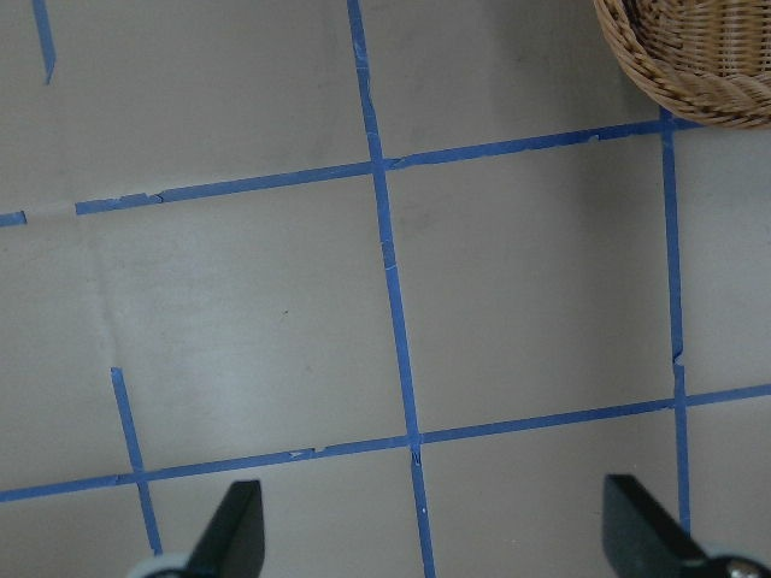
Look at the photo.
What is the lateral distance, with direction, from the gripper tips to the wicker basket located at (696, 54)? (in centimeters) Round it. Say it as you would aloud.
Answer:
Right twenty-two centimetres
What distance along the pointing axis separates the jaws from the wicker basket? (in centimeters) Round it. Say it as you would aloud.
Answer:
Twenty-nine centimetres
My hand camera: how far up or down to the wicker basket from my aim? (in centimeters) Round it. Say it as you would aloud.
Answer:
Up twenty-one centimetres
